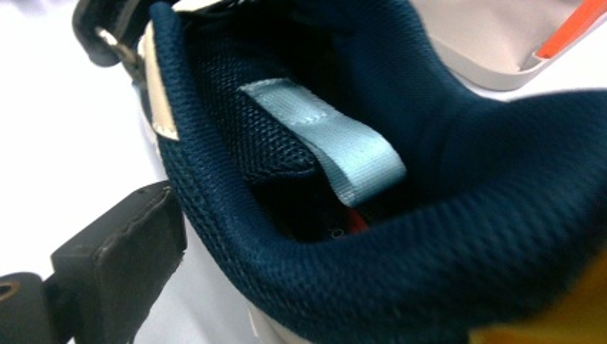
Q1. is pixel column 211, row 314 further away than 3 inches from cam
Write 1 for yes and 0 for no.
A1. 1

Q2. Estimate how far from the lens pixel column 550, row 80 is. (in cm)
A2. 17.9 centimeters.

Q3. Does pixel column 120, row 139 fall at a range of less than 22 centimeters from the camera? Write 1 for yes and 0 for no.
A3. 1

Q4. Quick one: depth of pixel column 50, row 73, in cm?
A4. 19.9 centimeters.

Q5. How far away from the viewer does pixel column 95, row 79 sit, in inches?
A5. 7.6 inches.

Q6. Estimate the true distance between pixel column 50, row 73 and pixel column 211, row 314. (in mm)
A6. 189 millimeters.

